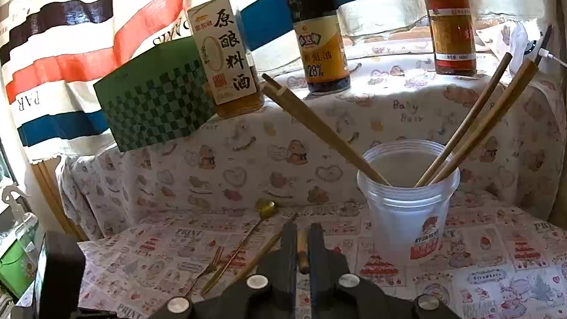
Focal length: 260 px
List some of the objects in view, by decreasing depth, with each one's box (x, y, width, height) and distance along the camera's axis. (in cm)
gold spoon: [200, 201, 77, 94]; 36.7 cm
green checkered box: [94, 37, 121, 115]; 29.6 cm
white plastic bucket: [357, 140, 103, 125]; 20.1 cm

